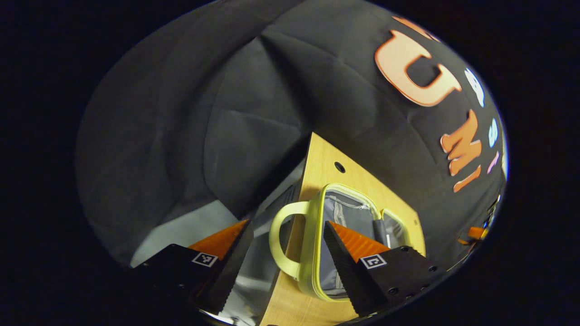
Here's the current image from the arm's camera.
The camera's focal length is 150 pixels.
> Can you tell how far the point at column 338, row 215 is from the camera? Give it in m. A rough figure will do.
Maybe 0.27 meters.
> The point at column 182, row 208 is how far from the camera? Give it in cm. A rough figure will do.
66 centimeters, roughly.
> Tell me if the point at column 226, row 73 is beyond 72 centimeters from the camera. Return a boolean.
false
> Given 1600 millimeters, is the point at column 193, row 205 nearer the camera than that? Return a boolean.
true
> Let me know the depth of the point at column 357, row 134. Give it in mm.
That's 523 millimeters.
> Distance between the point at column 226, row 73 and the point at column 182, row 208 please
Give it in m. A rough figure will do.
It comes to 0.83 meters.
